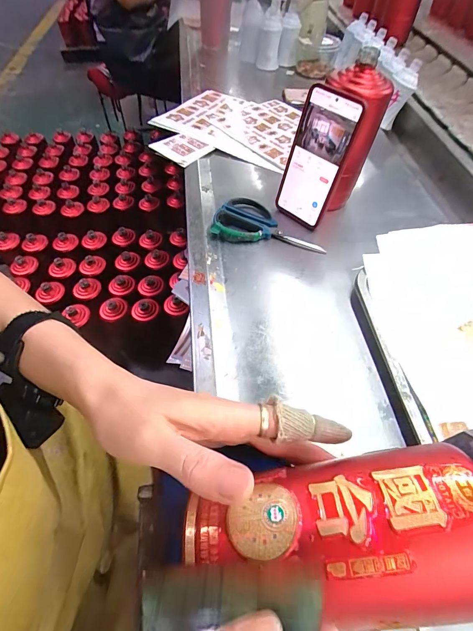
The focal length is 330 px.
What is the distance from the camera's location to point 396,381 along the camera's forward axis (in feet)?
1.128

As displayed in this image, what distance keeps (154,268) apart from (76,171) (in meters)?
0.597

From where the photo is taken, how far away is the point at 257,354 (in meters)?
0.374

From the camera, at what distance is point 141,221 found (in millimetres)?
1170

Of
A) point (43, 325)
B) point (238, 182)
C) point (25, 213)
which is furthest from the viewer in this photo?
point (25, 213)

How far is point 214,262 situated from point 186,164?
0.764ft

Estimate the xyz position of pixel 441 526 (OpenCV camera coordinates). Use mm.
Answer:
(99, 103, 162)

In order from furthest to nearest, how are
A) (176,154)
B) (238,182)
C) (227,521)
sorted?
(238,182)
(176,154)
(227,521)

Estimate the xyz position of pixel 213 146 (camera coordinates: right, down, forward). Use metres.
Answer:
(-0.041, -0.306, 0.606)

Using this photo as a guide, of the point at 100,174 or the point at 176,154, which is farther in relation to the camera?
the point at 100,174

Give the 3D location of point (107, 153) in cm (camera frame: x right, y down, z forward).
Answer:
(-53.9, -67.8, 139.6)

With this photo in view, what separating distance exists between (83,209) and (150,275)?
422 millimetres

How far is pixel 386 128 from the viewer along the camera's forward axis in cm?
76.1

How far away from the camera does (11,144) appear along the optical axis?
4.587ft

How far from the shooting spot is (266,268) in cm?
45.1

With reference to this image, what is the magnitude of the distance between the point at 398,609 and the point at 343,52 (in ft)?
3.697

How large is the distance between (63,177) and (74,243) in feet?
1.220

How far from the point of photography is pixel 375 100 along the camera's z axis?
0.412 metres

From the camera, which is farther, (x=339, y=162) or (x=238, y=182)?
(x=238, y=182)

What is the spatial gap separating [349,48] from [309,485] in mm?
1079

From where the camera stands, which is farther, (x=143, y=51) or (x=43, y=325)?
(x=143, y=51)

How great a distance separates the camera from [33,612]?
17.6 centimetres

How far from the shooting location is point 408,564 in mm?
159
